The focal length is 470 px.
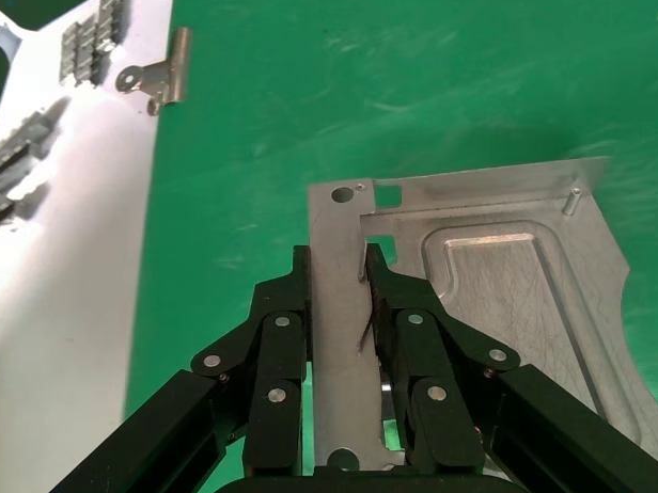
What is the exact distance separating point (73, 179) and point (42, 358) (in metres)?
0.208

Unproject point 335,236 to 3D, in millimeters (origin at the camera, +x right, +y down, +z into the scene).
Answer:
(2, -4, 164)

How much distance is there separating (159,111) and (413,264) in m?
0.235

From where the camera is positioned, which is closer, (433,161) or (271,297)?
(271,297)

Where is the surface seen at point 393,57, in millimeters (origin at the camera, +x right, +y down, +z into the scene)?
(35, -105, 259)

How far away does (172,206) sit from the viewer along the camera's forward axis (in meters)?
0.286

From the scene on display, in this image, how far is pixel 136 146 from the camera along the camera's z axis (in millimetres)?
504

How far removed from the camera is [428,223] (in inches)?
7.53

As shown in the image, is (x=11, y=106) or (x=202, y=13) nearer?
(x=202, y=13)

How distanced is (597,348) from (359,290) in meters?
0.084

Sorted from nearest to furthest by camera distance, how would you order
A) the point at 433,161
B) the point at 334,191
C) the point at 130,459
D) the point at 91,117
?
the point at 130,459
the point at 334,191
the point at 433,161
the point at 91,117

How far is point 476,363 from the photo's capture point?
0.106m

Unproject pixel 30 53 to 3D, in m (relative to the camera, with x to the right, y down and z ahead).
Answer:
(-0.464, -0.300, 0.696)

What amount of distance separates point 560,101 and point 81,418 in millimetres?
439

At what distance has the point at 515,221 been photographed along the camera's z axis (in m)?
0.188

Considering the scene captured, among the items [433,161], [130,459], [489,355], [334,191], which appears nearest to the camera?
[130,459]

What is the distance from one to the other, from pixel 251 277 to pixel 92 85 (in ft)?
1.600

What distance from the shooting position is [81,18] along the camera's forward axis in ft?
2.175

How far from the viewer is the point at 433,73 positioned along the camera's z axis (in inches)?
9.63

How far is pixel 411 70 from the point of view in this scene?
0.823ft

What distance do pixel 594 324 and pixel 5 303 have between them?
0.574 meters

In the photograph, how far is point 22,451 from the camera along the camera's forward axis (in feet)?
1.383

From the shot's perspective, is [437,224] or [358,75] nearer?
[437,224]
